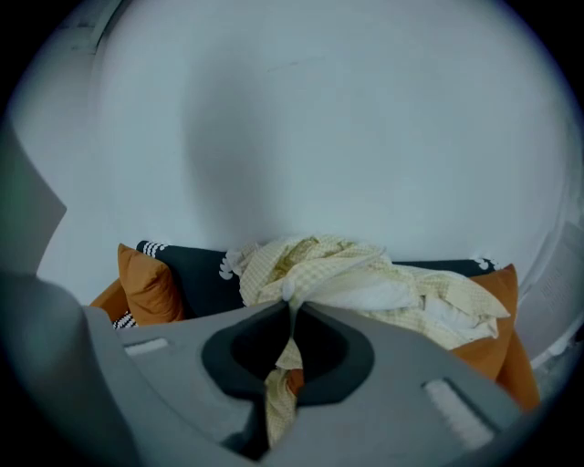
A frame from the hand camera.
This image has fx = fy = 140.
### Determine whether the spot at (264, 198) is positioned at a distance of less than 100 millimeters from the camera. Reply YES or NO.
NO

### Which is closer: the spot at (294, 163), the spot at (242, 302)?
spot at (294, 163)

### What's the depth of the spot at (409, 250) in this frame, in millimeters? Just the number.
233

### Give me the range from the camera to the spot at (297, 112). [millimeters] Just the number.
171

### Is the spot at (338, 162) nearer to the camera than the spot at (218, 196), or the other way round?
spot at (338, 162)

